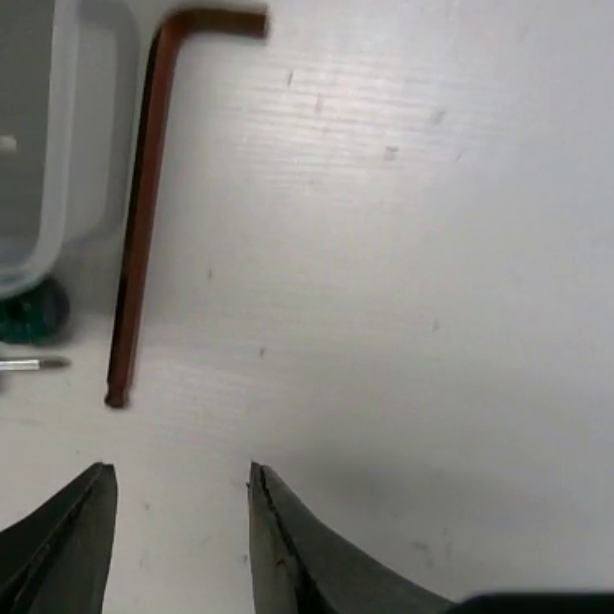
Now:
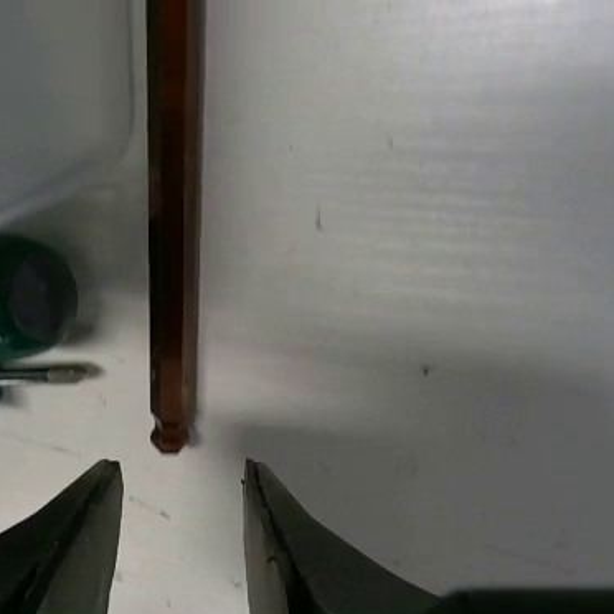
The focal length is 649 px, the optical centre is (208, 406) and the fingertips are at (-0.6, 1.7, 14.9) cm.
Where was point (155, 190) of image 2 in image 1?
[127, 256]
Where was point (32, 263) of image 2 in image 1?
[51, 289]
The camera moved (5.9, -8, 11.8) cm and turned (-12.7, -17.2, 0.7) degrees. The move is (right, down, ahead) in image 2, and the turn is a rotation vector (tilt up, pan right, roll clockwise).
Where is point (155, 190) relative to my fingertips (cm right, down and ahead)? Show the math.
Same point in image 1: (127, 256)
Lens distortion: small
Without the rotation = (127, 256) rotated by (12.7, 17.2, -0.7) degrees = (323, 90)
Shift in x = 323 - 155 = 168 px
Pixels from centre = 323 - 208 = 115 px
Depth = (focal length * move right - pixels from centre * move ahead) / shift = (649 * 5.9 - 115 * 11.8) / 168 = (3829.1 - 1357) / 168 = 2472.1 / 168 = 14.7 cm
Right of the camera = (x - centre x) * depth / focal length = (155 - 208) * 14.7 / 649 = -1.2 cm
Down from the camera = (y - centre y) * depth / focal length = (190 - 406) * 14.7 / 649 = -4.9 cm
Offset = (right, down, depth) - fingertips = (-1.2, -4.9, 14.7) - (-0.6, 1.7, 14.9) = (-0.6, -6.6, -0.2) cm
Between the fingers? no
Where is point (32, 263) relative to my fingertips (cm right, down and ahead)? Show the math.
Same point in image 1: (51, 289)
Lens distortion: small
Without the rotation = (51, 289) rotated by (12.7, 17.2, -0.7) degrees = (244, 137)
Shift in x = 244 - 32 = 212 px
Pixels from centre = 244 - 208 = 36 px
Depth = (focal length * move right - pixels from centre * move ahead) / shift = (649 * 5.9 - 36 * 11.8) / 212 = (3829.1 - 424.8) / 212 = 3404.3 / 212 = 16.1 cm
Right of the camera = (x - centre x) * depth / focal length = (32 - 208) * 16.1 / 649 = -4.4 cm
Down from the camera = (y - centre y) * depth / focal length = (263 - 406) * 16.1 / 649 = -3.5 cm
Offset = (right, down, depth) - fingertips = (-4.4, -3.5, 16.1) - (-0.6, 1.7, 14.9) = (-3.8, -5.2, 1.2) cm
Between the fingers? no
